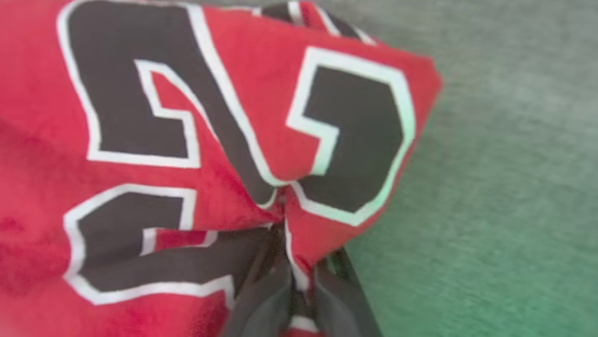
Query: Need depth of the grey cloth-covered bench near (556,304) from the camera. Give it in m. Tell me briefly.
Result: 0.081 m from the camera.
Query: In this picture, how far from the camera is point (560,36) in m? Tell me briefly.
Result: Close to 0.076 m.
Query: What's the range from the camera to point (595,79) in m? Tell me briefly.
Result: Close to 0.075 m.
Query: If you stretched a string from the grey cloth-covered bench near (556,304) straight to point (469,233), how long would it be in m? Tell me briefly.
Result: Approximately 0.026 m.
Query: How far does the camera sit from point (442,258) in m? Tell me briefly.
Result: 0.088 m or so.
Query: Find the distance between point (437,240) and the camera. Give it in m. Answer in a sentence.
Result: The depth is 0.088 m.
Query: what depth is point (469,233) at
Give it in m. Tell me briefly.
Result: Maybe 0.085 m.
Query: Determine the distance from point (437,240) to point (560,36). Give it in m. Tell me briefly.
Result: Roughly 0.054 m.
